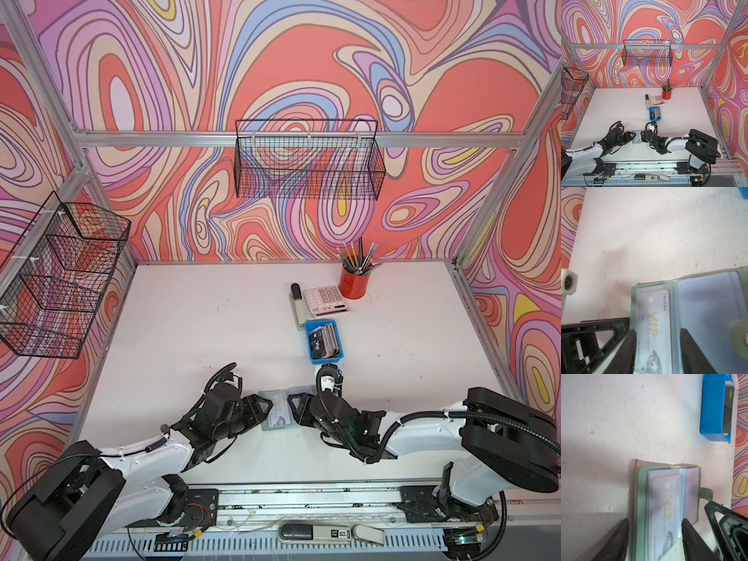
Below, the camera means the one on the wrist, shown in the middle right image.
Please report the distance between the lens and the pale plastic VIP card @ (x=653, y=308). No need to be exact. 155 millimeters
